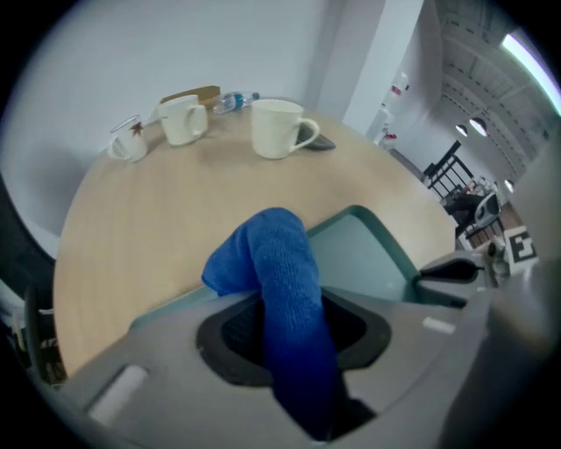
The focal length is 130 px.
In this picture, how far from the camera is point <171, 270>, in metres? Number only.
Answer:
0.112
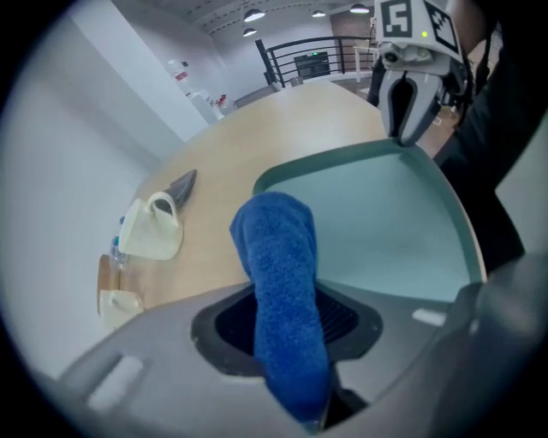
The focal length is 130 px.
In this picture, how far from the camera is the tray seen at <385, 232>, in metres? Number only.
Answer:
0.104
